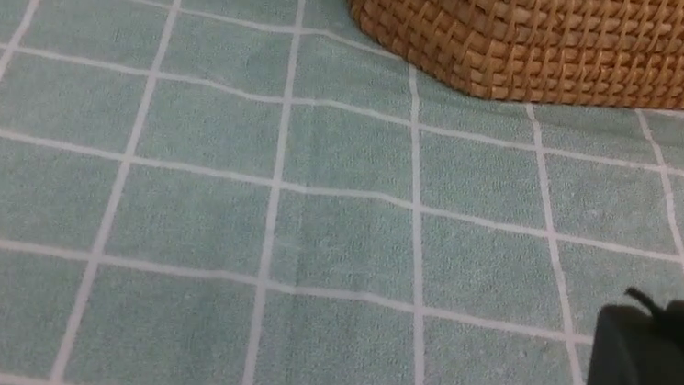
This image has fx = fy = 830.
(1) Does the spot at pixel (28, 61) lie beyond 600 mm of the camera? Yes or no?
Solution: no
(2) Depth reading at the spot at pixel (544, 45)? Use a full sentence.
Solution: The picture puts the spot at pixel (544, 45) at a depth of 302 mm.
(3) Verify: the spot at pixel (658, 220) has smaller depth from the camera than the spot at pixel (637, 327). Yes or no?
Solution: no
